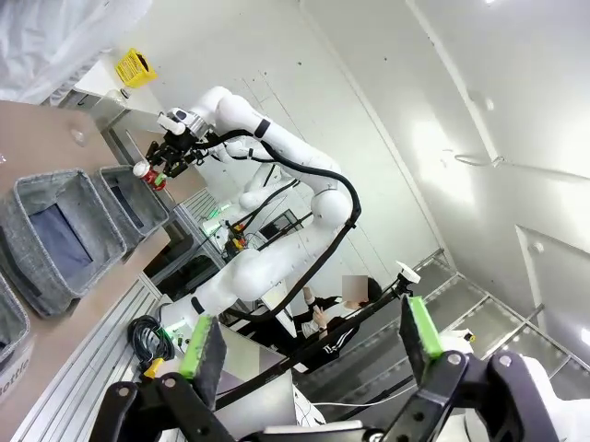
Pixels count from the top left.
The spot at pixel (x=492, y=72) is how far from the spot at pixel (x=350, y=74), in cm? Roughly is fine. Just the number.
154
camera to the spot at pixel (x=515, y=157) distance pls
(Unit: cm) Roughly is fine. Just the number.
190
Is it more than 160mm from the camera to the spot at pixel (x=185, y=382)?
no
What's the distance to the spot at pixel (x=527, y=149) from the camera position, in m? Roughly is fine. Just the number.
1.74
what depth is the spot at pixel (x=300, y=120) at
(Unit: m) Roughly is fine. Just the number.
2.91
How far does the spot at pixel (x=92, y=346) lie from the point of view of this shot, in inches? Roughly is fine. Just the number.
17
